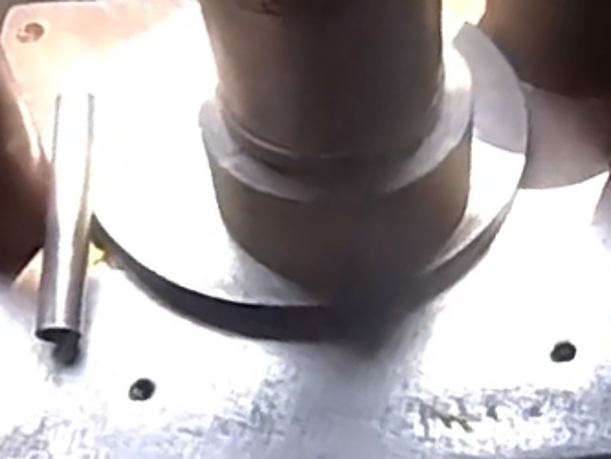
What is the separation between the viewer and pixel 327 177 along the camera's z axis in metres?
0.577

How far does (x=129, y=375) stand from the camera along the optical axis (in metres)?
0.625

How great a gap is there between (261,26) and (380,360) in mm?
201

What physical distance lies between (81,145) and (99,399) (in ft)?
0.498

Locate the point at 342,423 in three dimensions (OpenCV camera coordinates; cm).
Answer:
(2.0, 10.1, 59.1)

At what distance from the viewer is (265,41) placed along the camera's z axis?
1.700 ft

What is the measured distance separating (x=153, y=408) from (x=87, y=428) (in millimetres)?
34

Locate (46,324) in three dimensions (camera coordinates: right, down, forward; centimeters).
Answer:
(-13.6, 5.0, 62.2)

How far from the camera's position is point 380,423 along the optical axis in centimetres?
58.8

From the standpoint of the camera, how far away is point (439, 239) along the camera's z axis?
627 mm

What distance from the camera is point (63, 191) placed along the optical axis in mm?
656

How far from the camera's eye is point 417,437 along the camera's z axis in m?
0.580

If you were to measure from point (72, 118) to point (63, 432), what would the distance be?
0.185 metres

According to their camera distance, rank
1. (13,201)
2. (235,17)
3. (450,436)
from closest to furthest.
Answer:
(235,17)
(450,436)
(13,201)

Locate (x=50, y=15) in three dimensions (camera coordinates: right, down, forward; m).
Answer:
(-0.176, -0.149, 0.808)

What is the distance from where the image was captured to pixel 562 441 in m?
0.571

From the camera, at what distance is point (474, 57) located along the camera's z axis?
0.704 m

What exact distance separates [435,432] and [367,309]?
81mm

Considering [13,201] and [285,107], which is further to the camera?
[13,201]

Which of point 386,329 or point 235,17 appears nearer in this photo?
point 235,17

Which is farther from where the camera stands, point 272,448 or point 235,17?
point 272,448

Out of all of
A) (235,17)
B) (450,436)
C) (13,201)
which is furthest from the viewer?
(13,201)

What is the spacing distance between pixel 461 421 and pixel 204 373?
0.141 m
